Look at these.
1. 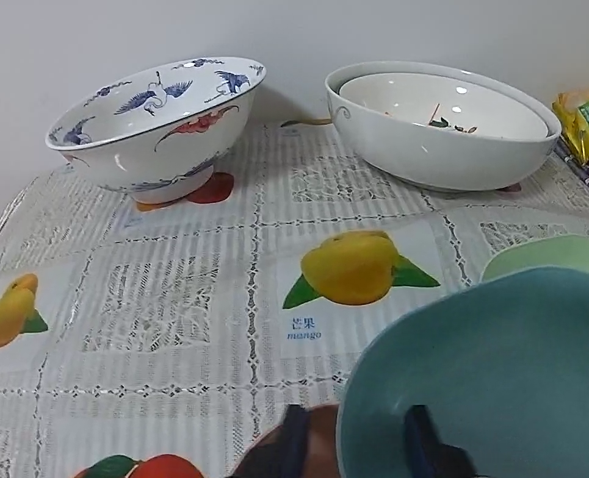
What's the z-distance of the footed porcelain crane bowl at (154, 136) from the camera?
21.4 cm

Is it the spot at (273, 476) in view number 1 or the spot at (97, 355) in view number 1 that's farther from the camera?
the spot at (97, 355) in view number 1

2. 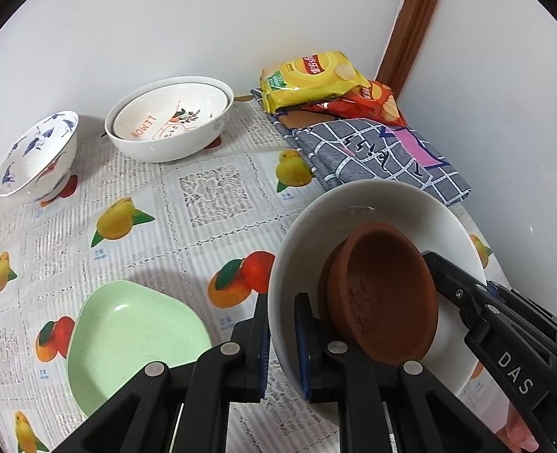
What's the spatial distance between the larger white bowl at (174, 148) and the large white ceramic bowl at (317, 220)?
23.8 cm

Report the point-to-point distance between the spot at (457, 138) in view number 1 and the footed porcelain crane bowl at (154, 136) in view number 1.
18.1 cm

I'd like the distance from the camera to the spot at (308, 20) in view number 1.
33.1 cm

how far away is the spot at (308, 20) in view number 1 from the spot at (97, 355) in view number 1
33.7 cm

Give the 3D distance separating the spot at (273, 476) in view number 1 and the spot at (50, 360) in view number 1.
17.9 cm

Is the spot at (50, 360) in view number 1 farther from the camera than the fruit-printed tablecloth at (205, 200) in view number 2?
no

